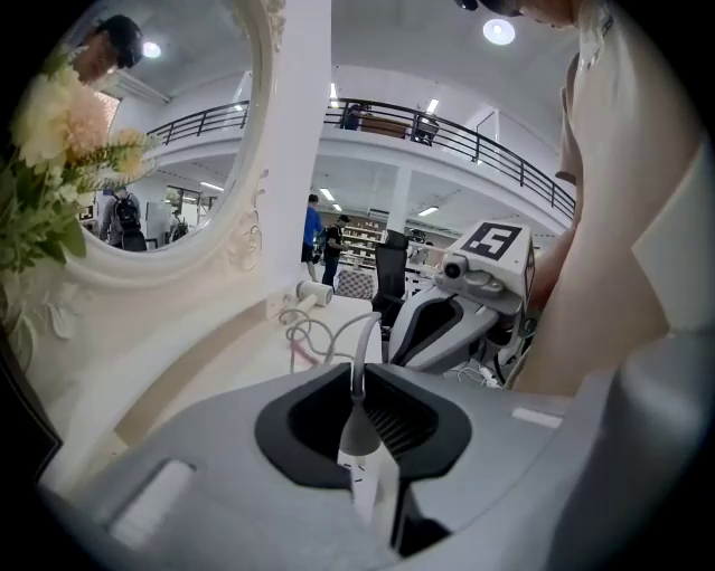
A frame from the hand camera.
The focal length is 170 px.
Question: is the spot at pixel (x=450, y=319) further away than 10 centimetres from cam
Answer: yes

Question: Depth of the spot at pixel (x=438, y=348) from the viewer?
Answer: ~12 centimetres

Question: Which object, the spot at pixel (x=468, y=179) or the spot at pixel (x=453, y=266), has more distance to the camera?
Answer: the spot at pixel (x=468, y=179)

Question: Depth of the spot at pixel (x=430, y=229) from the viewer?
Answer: ~399 centimetres

